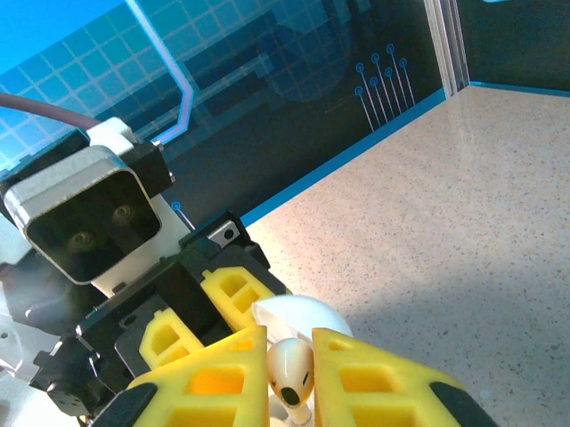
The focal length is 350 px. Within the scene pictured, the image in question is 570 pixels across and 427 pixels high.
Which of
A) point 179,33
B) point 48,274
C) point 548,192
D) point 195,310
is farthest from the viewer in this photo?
point 179,33

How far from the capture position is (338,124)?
0.720m

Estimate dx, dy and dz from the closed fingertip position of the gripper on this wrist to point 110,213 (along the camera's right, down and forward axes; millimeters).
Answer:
(-69, -36, 41)

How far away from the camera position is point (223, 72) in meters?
0.606

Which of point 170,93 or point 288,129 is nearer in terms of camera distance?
point 170,93

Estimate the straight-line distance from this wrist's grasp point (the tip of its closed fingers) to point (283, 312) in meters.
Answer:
0.022

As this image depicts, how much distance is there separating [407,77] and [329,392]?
30.88 inches

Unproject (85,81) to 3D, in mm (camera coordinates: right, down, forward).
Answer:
(-318, -214, 545)

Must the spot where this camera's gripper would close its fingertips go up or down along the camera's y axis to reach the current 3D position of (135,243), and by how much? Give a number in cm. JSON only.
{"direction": "up", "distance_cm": 2.3}

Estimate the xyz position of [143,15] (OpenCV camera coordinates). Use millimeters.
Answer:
(-221, -313, 535)

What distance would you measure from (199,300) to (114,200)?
0.072m

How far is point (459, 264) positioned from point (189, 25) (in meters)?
0.534

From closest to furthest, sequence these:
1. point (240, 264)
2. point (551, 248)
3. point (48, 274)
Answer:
point (240, 264)
point (48, 274)
point (551, 248)

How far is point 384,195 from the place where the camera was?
0.553 metres

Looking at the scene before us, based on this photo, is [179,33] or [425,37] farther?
[425,37]

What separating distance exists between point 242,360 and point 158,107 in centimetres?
60.3

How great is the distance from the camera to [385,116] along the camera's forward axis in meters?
0.749

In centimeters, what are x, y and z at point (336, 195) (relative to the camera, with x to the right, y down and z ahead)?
(8.8, -3.8, 61.5)

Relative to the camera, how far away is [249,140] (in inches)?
26.44

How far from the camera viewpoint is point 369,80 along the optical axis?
0.703m

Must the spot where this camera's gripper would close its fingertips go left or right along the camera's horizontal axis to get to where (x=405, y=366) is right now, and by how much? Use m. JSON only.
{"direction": "right", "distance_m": 0.022}

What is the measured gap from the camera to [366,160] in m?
0.657

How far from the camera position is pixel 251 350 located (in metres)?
0.077

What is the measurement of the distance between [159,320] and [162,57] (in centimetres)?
54.1

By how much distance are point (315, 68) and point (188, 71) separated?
23.4 cm

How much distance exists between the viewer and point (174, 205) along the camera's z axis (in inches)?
26.61

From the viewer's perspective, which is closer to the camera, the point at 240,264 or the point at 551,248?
the point at 240,264
